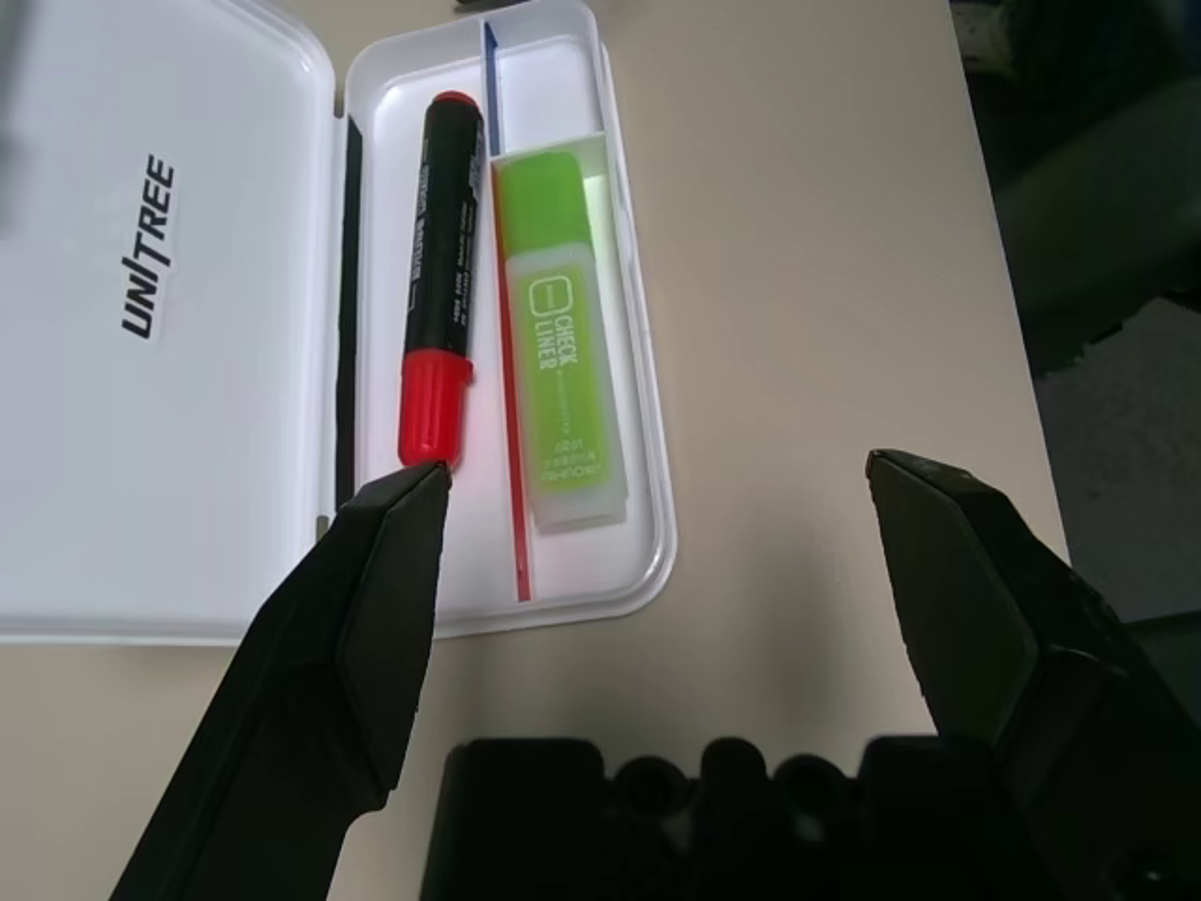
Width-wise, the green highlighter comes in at 24 mm.
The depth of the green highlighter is 185 mm.
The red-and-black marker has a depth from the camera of 202 mm.
